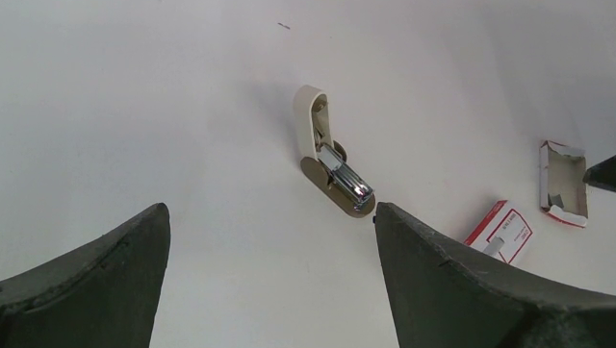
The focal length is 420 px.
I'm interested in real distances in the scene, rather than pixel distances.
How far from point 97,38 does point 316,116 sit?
0.195 m

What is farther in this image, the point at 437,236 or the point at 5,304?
the point at 437,236

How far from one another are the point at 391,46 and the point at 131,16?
244 millimetres

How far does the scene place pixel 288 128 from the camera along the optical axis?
34.2 cm

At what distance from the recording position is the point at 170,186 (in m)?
0.293

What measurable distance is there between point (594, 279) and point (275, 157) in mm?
289

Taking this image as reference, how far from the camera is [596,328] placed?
5.1 centimetres

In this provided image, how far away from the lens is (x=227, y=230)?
0.293 m

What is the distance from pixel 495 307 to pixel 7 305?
78 millimetres

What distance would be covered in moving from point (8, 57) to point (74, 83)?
0.176 ft

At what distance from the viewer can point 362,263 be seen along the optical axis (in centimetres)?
31.2

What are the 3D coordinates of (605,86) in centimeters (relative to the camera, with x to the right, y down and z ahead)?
(33.3, -9.9, 48.4)

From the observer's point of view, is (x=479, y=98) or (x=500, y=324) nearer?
(x=500, y=324)

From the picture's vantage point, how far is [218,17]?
1.210 feet

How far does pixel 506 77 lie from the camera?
1.454 feet

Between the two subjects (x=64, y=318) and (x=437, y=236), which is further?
(x=437, y=236)

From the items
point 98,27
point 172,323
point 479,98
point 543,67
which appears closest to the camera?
point 172,323

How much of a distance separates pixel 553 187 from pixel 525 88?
11.3 centimetres

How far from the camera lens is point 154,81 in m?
0.324

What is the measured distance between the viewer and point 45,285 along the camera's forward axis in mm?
76

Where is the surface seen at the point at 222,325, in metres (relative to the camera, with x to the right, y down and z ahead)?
(-0.056, 0.098, 0.267)

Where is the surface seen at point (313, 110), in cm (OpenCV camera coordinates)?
(0.3, -4.3, 28.1)

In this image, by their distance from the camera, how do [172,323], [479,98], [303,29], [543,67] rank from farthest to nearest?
1. [543,67]
2. [479,98]
3. [303,29]
4. [172,323]
